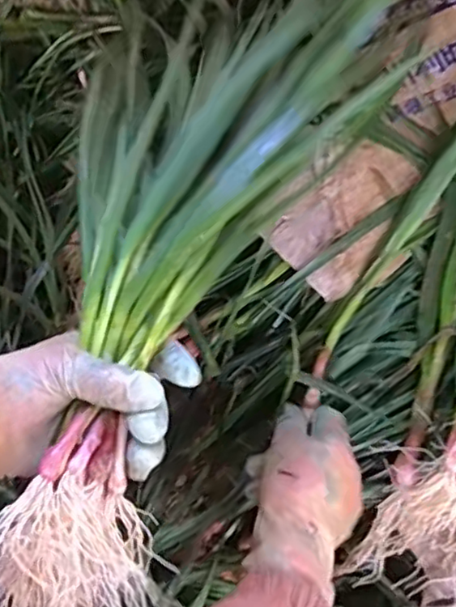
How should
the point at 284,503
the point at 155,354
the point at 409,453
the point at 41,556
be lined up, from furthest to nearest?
the point at 409,453
the point at 284,503
the point at 155,354
the point at 41,556

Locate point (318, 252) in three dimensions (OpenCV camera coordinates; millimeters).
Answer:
(69, -40, 494)

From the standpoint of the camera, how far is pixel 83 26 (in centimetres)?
65.2

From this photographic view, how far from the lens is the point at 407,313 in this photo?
51.0 cm

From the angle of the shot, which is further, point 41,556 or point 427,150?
point 427,150

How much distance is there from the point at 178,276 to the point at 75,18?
0.459 metres

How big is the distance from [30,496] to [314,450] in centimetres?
20.4

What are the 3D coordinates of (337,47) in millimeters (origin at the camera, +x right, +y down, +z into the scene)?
(66, -158, 397)

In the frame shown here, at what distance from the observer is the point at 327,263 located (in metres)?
0.487

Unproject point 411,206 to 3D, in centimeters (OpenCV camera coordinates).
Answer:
(13.4, -7.1, 48.1)

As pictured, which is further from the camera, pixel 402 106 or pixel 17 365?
pixel 402 106

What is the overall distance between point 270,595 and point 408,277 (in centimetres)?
26.4

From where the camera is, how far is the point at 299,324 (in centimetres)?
51.6

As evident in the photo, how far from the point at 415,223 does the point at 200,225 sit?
7.67 inches

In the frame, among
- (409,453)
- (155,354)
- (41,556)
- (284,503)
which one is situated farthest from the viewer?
(409,453)

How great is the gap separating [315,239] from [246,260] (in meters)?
0.057

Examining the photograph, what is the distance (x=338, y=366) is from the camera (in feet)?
1.607

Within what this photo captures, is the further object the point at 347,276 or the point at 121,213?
the point at 347,276

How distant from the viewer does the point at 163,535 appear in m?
0.540

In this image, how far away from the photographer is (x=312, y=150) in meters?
0.399

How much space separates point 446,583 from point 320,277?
0.229 metres

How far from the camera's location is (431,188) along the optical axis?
47.4 centimetres

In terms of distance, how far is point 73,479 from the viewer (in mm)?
316
